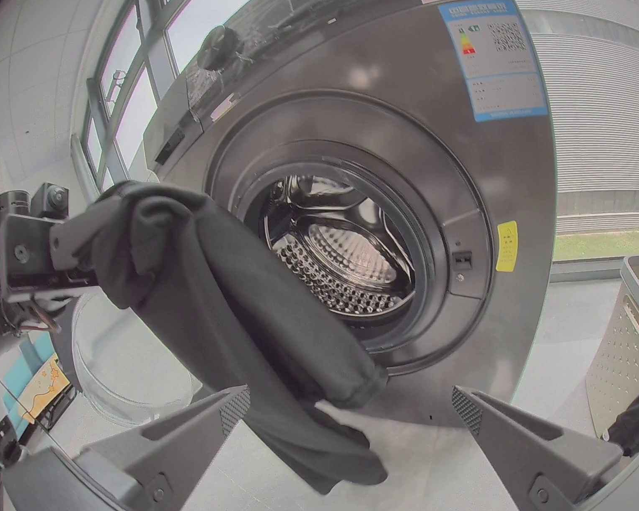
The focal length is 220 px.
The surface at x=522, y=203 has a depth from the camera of 14.7 cm.
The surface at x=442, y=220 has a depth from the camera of 20.3 cm.
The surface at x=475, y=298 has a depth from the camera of 21.4 cm.
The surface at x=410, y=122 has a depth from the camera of 17.0 cm.
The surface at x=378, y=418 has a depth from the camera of 47.5 cm.
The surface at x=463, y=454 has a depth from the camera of 29.7 cm.
